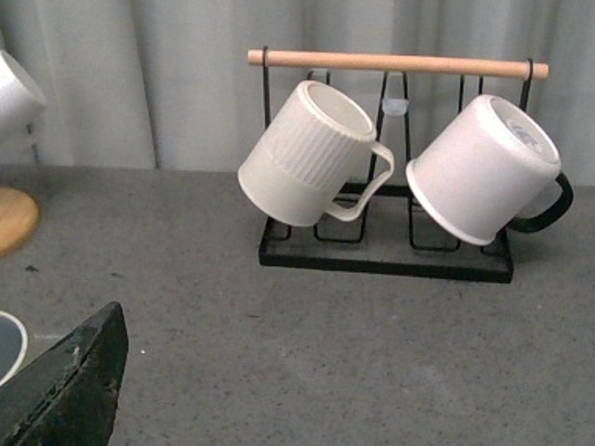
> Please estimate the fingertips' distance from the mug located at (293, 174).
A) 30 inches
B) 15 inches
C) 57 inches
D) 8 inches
B) 15 inches
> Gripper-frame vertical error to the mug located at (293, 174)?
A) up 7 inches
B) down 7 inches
B) down 7 inches
